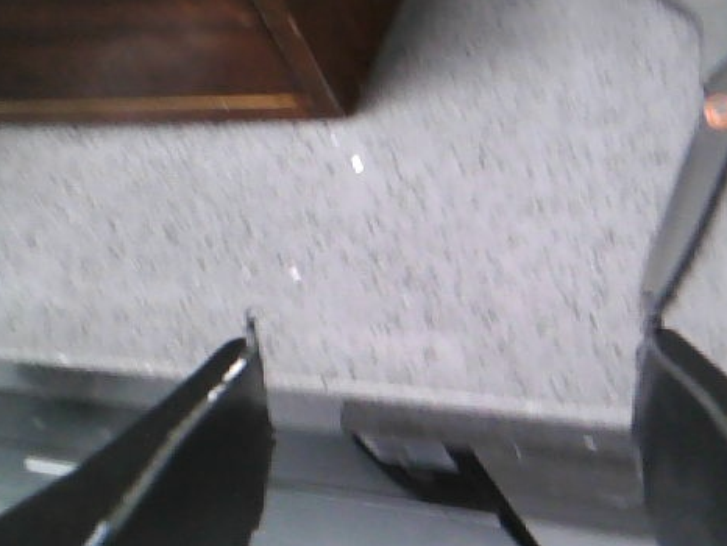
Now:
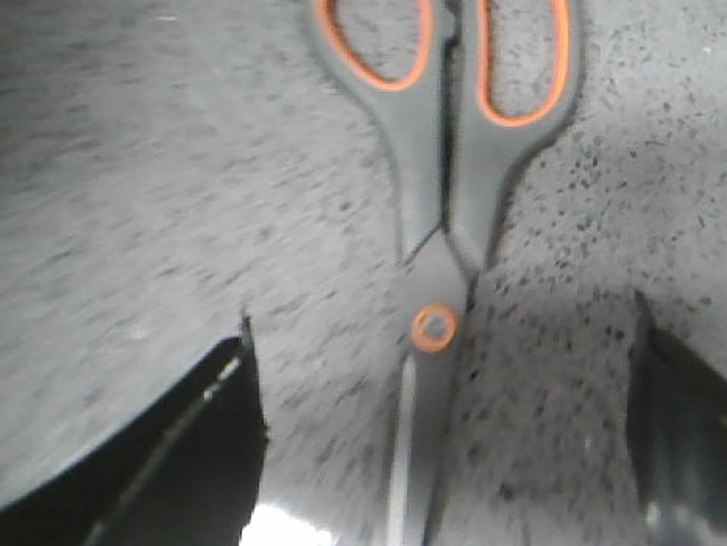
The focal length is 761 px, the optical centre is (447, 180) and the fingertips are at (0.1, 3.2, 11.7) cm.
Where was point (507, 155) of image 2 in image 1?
out of view
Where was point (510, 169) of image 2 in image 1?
out of view
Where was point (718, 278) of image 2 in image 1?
out of view
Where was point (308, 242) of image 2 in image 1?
[634, 83]
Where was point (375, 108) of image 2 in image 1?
[692, 9]
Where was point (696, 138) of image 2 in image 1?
out of view
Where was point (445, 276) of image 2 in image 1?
out of view
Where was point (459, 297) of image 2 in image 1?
out of view
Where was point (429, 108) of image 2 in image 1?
out of view
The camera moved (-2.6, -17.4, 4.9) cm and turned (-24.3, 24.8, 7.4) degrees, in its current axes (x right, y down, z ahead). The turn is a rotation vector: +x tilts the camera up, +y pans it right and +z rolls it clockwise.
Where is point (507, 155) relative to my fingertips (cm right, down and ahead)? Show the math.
In image 1: out of view, so can't triangulate
Estimated depth ~ 20.1 cm
Right of the camera = (x - centre x) * depth / focal length = (507 - 447) * 20.1 / 761 = 1.6 cm
Down from the camera = (y - centre y) * depth / focal length = (155 - 180) * 20.1 / 761 = -0.7 cm
From the fingertips = (right, down, depth) - fingertips = (1.6, -0.7, 20.1) - (0.1, 3.2, 11.7) = (1.5, -3.9, 8.4) cm
If I closed now, would that point be between the fingertips? no
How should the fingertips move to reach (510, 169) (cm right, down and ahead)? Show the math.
In image 1: out of view, so can't triangulate
Estimated depth ~ 20.1 cm
Right of the camera = (x - centre x) * depth / focal length = (510 - 447) * 20.1 / 761 = 1.7 cm
Down from the camera = (y - centre y) * depth / focal length = (169 - 180) * 20.1 / 761 = -0.3 cm
From the fingertips = (right, down, depth) - fingertips = (1.7, -0.3, 20.1) - (0.1, 3.2, 11.7) = (1.6, -3.5, 8.4) cm
If I closed now, would that point be between the fingertips? no
